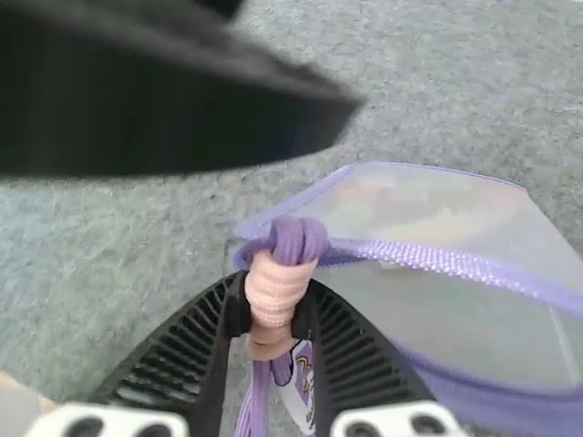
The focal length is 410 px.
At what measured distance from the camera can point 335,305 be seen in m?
0.114

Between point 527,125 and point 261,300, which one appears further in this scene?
point 527,125

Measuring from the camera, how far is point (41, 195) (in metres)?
0.336

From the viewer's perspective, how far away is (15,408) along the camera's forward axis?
256 mm

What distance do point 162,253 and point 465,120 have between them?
25.7cm

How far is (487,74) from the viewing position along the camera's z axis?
1.152ft

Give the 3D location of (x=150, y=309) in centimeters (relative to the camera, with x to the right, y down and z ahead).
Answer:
(-10.2, 6.2, 28.1)

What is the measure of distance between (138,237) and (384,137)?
0.206 metres

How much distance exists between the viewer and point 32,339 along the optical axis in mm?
279

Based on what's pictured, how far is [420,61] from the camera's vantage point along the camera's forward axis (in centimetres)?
36.6

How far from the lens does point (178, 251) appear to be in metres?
0.300

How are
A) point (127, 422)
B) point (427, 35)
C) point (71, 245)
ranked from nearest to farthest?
1. point (127, 422)
2. point (71, 245)
3. point (427, 35)

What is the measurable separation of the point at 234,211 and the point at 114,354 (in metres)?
0.125

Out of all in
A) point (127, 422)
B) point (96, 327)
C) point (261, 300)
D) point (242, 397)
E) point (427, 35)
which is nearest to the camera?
point (127, 422)

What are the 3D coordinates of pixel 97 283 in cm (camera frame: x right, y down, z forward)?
(-14.4, 4.6, 29.4)

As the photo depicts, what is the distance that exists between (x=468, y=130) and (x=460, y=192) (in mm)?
79

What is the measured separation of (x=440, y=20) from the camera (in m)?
0.388

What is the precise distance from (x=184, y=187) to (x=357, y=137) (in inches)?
5.68

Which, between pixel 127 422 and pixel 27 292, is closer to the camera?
pixel 127 422

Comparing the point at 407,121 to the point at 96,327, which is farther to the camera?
the point at 407,121

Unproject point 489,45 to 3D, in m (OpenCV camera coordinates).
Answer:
(0.168, -0.154, 0.366)

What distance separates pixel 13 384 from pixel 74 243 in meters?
0.101

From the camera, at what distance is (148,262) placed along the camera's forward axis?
29.8 centimetres
